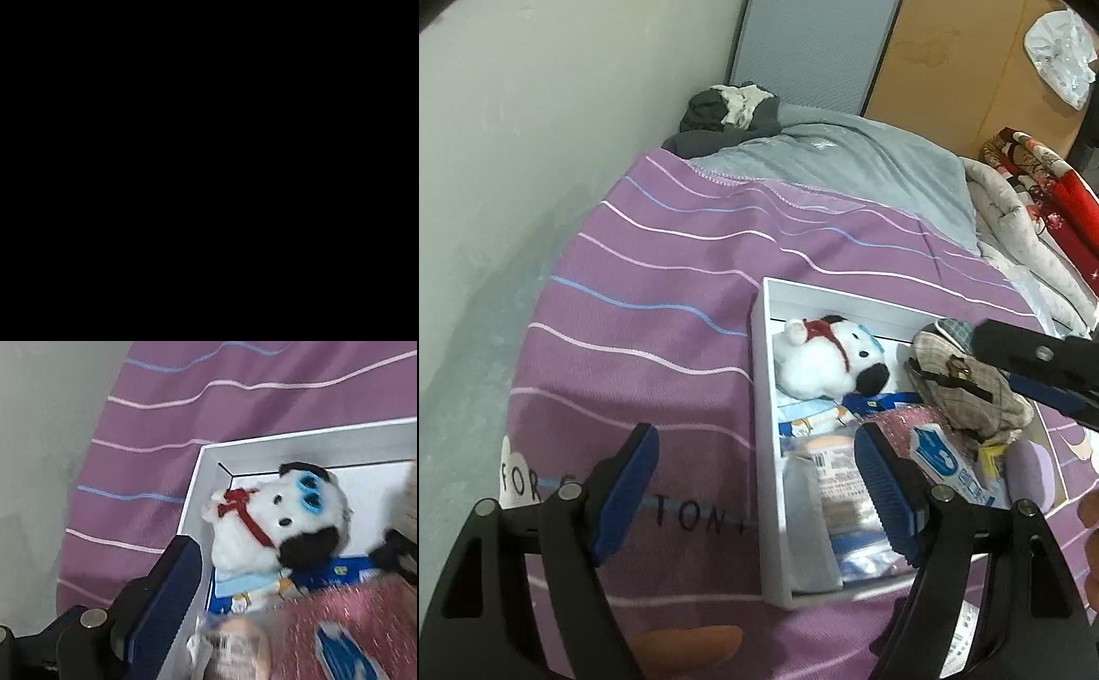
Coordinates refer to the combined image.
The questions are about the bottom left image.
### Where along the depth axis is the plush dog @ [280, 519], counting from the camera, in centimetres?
It's about 19.2 cm away.

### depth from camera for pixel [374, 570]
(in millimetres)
180 mm, roughly.

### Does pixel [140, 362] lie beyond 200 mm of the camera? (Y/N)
Y.

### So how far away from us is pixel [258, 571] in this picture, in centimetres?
21.3 cm or so.

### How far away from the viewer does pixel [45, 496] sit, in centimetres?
About 43.7 cm.

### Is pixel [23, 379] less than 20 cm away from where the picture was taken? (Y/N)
N.

